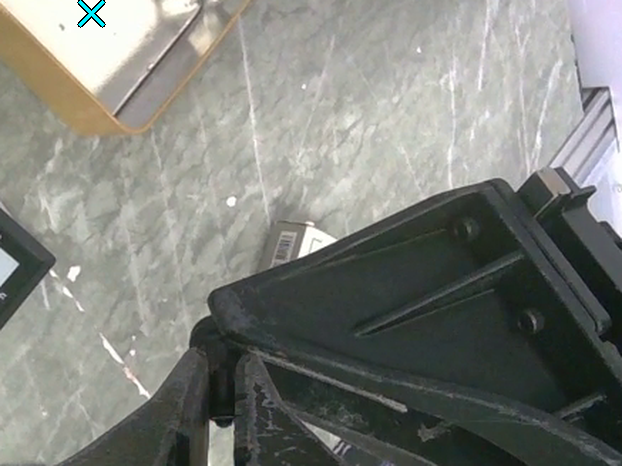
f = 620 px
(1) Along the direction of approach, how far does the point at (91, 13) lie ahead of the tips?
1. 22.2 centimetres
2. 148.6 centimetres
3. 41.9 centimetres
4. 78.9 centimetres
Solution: 1
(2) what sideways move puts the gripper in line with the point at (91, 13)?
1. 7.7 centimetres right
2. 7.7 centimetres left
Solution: 2
